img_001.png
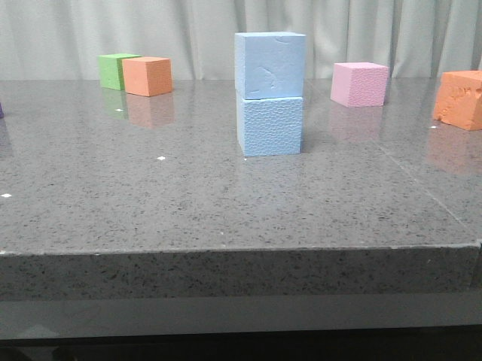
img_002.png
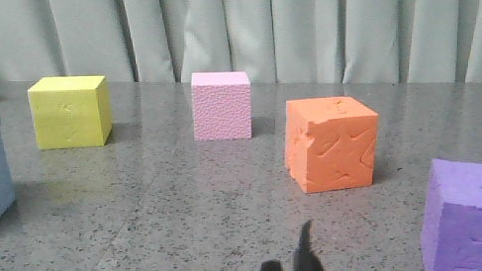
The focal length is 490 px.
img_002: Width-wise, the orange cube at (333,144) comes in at 80 millimeters.
